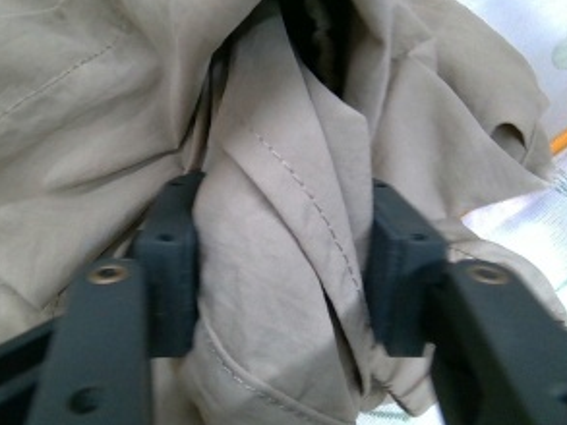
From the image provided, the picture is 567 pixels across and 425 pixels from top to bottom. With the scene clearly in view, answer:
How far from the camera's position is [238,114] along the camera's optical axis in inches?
2.92

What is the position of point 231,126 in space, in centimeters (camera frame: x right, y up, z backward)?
(-0.9, 1.5, -7.4)

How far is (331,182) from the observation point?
0.071 metres

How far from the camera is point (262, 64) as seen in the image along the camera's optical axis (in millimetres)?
77

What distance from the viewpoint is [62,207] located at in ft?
0.324

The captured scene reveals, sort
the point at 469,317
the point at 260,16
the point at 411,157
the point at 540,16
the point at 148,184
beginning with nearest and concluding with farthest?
the point at 469,317 < the point at 260,16 < the point at 148,184 < the point at 411,157 < the point at 540,16

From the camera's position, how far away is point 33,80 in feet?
0.285

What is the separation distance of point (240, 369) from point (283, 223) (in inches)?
0.97

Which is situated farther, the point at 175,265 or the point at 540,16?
the point at 540,16

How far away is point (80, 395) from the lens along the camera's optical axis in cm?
4.3

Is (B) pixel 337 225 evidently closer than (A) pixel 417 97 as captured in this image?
Yes

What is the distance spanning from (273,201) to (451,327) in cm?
3.3

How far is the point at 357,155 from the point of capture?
0.079m

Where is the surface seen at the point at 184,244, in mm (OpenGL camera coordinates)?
(-16, -5, -67)

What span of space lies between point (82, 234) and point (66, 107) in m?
0.030

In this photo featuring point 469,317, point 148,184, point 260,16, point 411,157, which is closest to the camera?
point 469,317

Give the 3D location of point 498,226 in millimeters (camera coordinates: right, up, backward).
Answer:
(80, -5, -165)

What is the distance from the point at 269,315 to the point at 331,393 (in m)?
0.018

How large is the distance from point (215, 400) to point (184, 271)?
0.073 ft

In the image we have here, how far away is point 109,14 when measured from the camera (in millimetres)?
92

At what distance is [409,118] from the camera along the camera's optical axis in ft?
0.406
